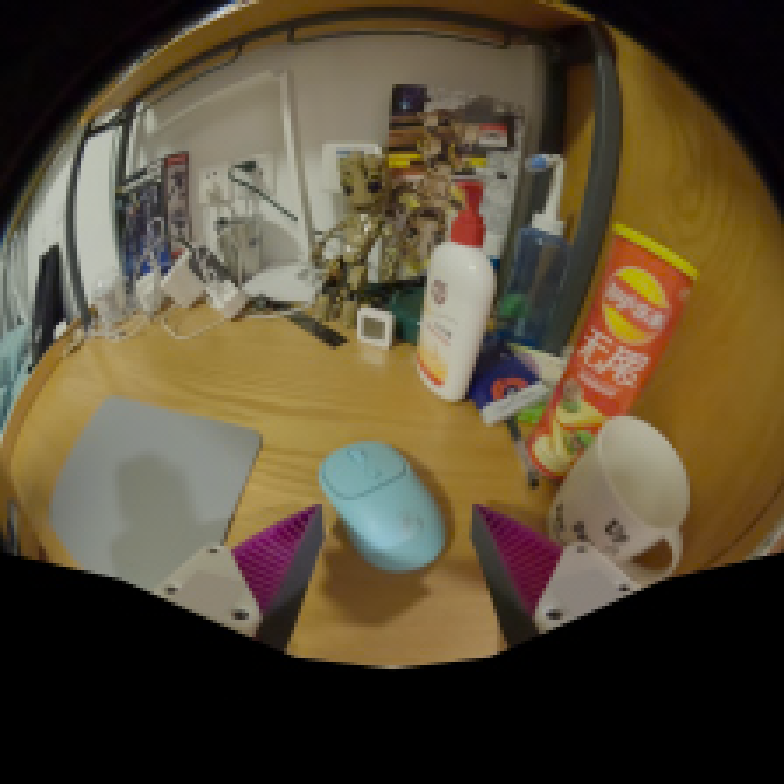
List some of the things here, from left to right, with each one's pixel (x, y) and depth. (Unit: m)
white power adapter: [148, 288], 0.411 m
white power adapter: [180, 281], 0.390 m
white power adapter: [225, 299], 0.375 m
Groot figurine: [362, 176], 0.316 m
small white square device: [376, 327], 0.354 m
light blue computer mouse: [393, 523], 0.176 m
white pump bottle: [460, 288], 0.228 m
white mug: [628, 491], 0.185 m
red chip canister: [638, 302], 0.129 m

